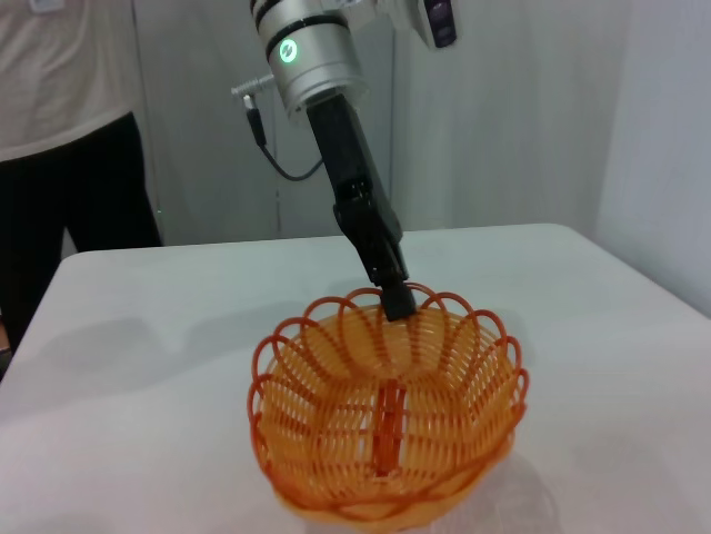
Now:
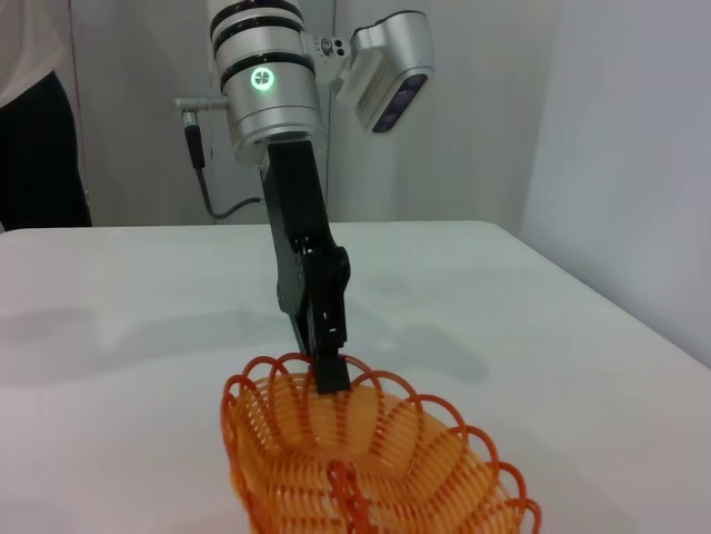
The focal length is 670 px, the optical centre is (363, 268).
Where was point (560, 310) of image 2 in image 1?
[641, 326]
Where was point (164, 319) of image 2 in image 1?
[225, 341]
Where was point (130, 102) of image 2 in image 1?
[196, 112]
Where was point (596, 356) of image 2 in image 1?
[683, 378]
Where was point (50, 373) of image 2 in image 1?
[113, 401]
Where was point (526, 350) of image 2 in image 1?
[604, 372]
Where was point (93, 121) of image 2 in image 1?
[162, 132]
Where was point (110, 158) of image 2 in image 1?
[179, 168]
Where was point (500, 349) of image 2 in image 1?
[576, 371]
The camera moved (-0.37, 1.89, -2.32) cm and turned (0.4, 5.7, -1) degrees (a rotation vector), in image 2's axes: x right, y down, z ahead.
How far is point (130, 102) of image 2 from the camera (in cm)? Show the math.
Same point in image 1: (196, 112)
Lens distortion: small
With the camera's turn undone = (196, 112) rotated by (-0.4, -5.7, 1) degrees = (126, 109)
Parallax in y = 109 - 102 = 7 px, too small to triangulate
Depth ≈ 164.4 cm
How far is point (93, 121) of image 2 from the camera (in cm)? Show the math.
Same point in image 1: (162, 132)
Lens distortion: small
With the camera's turn undone = (162, 132) rotated by (-0.4, -5.7, 1) degrees = (90, 128)
Parallax in y = 128 - 121 = 7 px, too small to triangulate
Depth ≈ 164.1 cm
